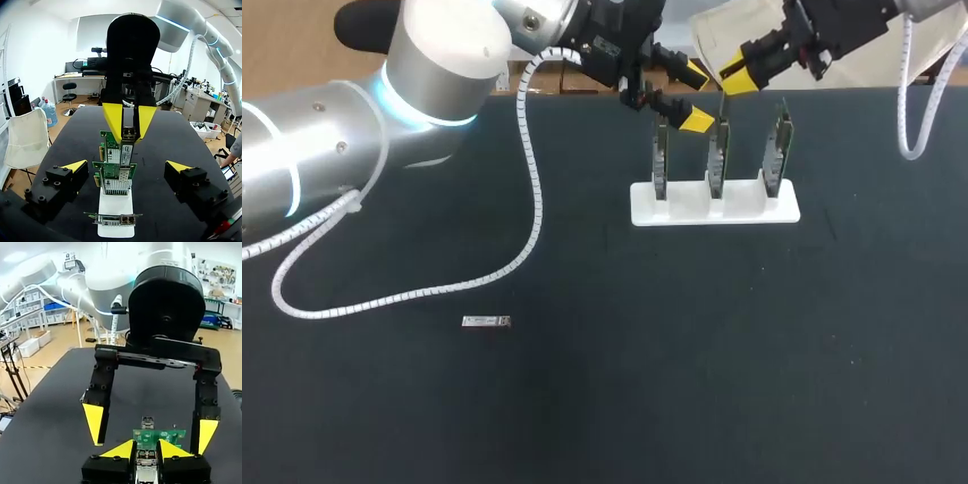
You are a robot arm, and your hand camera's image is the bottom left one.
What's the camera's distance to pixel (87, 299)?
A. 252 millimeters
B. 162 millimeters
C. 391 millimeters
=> C. 391 millimeters
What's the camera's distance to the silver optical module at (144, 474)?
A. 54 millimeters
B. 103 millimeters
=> B. 103 millimeters
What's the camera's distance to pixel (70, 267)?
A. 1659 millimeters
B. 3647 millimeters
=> B. 3647 millimeters
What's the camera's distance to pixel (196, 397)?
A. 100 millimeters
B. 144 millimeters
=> B. 144 millimeters
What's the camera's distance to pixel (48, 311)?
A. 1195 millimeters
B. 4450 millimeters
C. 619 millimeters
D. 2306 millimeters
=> B. 4450 millimeters
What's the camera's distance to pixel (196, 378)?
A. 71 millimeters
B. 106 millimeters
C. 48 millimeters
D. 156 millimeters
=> D. 156 millimeters
